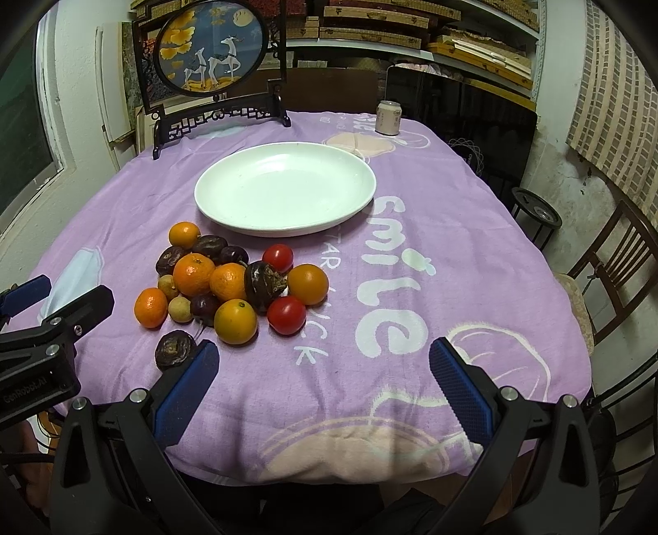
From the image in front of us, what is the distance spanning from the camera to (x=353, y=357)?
19.3 centimetres

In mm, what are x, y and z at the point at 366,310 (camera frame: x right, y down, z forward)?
(37, 38, 227)

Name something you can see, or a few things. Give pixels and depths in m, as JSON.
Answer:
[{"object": "can", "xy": [389, 118], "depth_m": 0.554}, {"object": "white plate", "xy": [285, 187], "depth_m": 0.360}, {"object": "fruits", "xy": [230, 284], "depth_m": 0.205}, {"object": "worktop", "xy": [411, 288], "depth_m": 0.243}]

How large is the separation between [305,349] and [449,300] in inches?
5.88

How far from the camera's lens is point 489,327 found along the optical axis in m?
0.207

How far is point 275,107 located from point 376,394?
2.447 ft

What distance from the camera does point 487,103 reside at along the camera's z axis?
0.951 metres

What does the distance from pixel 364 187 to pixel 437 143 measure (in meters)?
0.393

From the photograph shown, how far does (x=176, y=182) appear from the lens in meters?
0.387

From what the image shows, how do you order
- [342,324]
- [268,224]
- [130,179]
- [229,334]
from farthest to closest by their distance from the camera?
[130,179]
[268,224]
[342,324]
[229,334]

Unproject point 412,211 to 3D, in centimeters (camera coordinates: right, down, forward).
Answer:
(12.1, -8.1, 33.5)

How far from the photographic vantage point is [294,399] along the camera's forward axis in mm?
165

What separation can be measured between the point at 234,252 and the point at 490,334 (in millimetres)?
266

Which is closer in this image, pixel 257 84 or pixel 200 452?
pixel 200 452

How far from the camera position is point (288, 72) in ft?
3.355

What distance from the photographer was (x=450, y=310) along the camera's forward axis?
22.5 centimetres

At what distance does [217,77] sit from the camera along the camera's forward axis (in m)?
0.484

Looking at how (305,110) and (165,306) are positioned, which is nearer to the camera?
(165,306)
